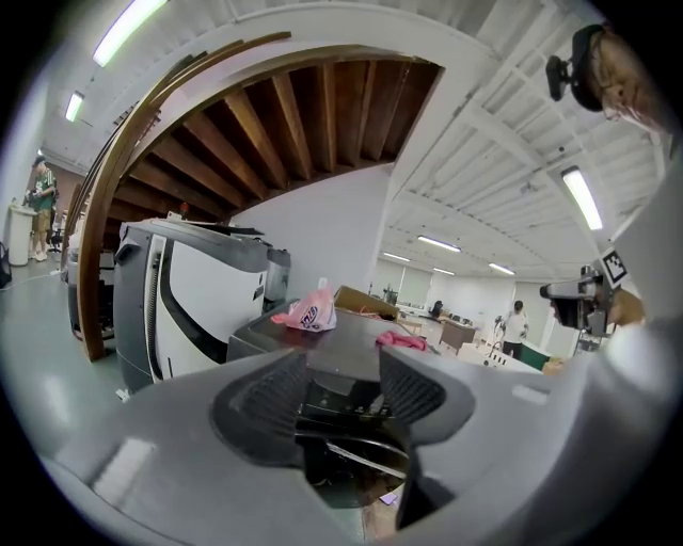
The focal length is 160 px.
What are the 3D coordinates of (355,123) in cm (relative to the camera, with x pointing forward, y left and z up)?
(100.3, -9.8, 116.4)

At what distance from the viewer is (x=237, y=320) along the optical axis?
0.520 meters

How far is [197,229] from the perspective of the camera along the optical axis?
46.0cm

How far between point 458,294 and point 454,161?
4.778 metres

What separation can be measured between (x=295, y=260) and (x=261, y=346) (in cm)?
140.6

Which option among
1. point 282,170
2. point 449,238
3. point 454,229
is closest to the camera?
point 282,170

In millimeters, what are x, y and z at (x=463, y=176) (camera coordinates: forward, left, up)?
(1559, -1499, 1175)

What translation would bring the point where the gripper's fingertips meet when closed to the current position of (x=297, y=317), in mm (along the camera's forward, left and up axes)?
(280, 125, -66)

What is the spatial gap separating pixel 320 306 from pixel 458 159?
2.113m

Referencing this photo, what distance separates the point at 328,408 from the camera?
10.88 inches

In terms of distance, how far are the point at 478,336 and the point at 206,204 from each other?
6923 mm

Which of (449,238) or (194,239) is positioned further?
(449,238)

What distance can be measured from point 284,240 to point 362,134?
50.05 inches

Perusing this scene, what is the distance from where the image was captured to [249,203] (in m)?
1.566

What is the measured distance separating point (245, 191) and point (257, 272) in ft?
4.149

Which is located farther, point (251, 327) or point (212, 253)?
point (212, 253)

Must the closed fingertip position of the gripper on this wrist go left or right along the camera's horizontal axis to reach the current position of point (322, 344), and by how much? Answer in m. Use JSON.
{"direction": "left", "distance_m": 0.061}

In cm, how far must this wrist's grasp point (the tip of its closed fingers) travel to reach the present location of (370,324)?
62.1

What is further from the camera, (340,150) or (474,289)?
(474,289)

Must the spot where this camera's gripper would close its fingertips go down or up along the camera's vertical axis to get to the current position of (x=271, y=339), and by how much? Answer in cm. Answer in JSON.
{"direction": "down", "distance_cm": 11.0}

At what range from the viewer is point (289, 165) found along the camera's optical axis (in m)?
1.332

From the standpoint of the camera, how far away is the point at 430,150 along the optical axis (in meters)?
1.204

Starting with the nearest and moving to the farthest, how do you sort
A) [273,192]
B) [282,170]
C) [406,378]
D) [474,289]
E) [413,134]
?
[406,378] → [413,134] → [282,170] → [273,192] → [474,289]

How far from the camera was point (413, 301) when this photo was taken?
486.1 centimetres

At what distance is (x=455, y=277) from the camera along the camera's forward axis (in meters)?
4.881

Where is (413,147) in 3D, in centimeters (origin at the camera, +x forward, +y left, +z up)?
(123.4, -66.4, 116.6)

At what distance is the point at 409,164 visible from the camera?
1494 millimetres
